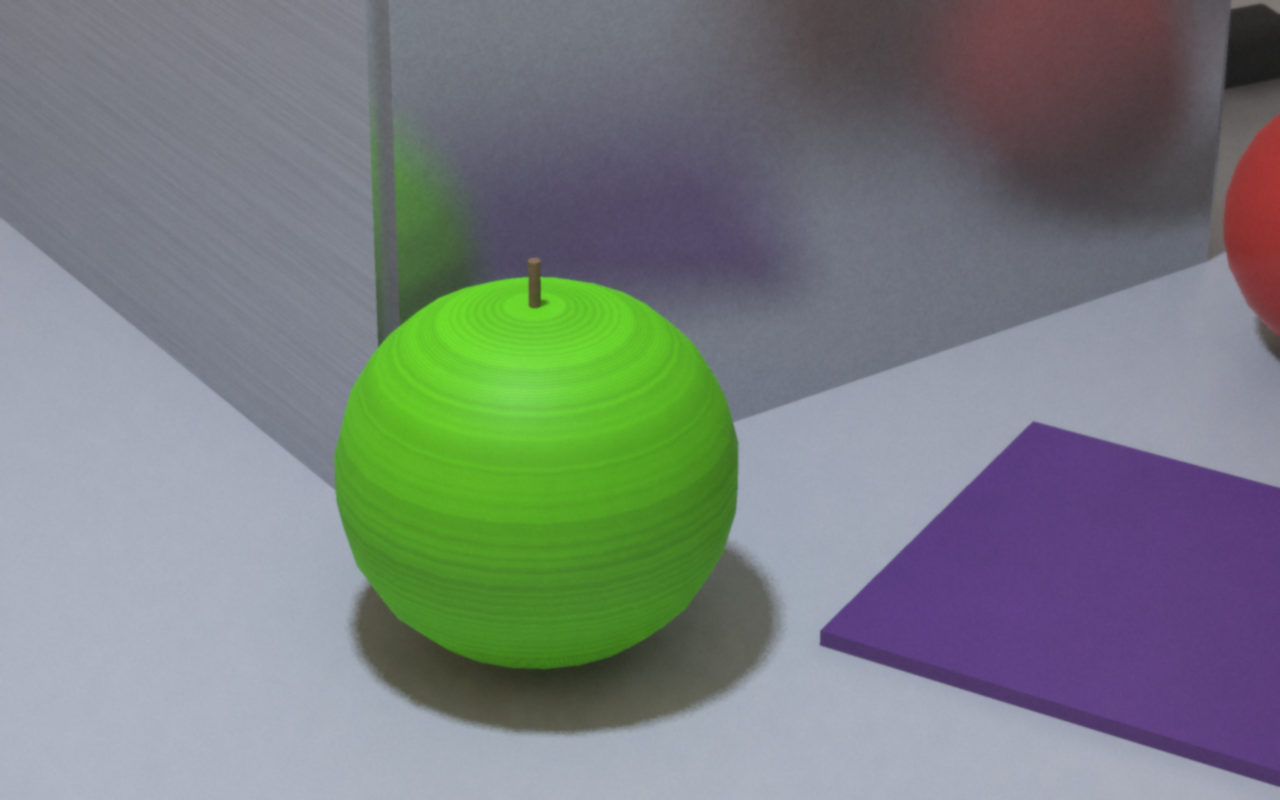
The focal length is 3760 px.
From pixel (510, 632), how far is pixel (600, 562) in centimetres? 2.5 cm
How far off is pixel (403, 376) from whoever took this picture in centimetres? 75.2 cm
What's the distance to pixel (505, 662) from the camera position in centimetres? 76.4 cm
